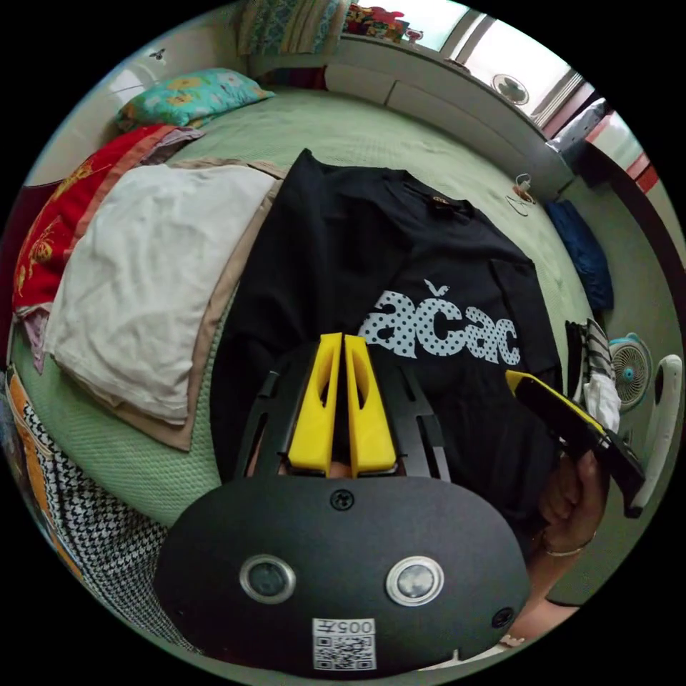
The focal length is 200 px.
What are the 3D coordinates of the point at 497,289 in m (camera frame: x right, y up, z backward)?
(0.356, 0.140, -0.386)

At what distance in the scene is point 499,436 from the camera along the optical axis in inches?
12.19

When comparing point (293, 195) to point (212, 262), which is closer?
point (212, 262)

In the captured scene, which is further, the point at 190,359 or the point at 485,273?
the point at 485,273

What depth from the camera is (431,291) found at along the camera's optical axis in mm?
335

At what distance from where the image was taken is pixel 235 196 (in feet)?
0.79

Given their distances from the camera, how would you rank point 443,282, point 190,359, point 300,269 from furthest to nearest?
point 443,282, point 300,269, point 190,359

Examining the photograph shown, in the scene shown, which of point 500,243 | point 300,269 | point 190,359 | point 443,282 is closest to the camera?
point 190,359

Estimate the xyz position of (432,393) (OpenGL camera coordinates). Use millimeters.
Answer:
(135, -71, -297)

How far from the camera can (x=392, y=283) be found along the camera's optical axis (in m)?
0.32

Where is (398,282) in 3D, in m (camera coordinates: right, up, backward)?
(0.085, 0.109, -0.318)

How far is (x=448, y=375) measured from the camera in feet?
1.01

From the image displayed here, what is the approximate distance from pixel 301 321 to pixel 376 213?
0.26 m

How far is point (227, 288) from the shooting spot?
244 mm

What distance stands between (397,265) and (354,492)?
0.34 m

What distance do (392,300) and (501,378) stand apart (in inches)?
10.97

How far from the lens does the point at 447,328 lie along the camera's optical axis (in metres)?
0.33

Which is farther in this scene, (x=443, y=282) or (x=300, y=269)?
(x=443, y=282)

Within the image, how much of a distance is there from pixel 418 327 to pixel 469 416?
0.599 feet

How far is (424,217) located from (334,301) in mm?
306

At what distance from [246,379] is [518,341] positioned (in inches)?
21.50

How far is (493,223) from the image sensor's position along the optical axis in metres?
0.49

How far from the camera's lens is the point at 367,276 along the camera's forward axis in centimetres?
30.4
